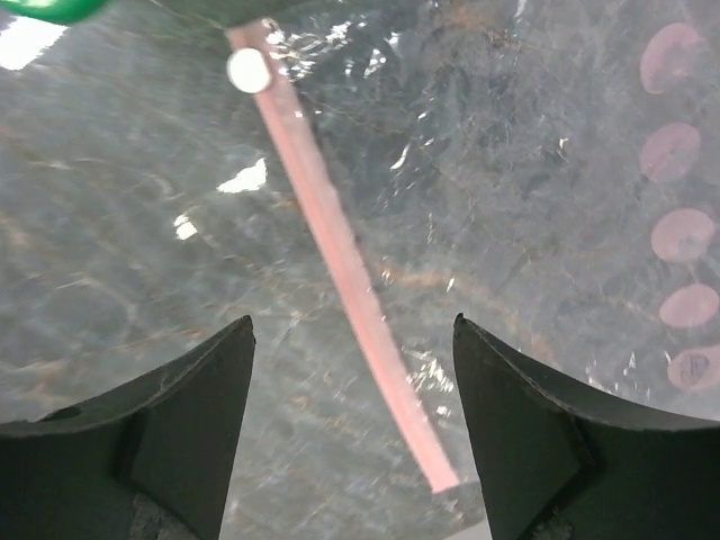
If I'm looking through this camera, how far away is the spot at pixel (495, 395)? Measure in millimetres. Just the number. 105
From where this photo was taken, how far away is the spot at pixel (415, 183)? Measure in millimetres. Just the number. 196
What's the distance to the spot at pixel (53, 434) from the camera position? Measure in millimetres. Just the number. 56
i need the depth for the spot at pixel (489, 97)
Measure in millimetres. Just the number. 182
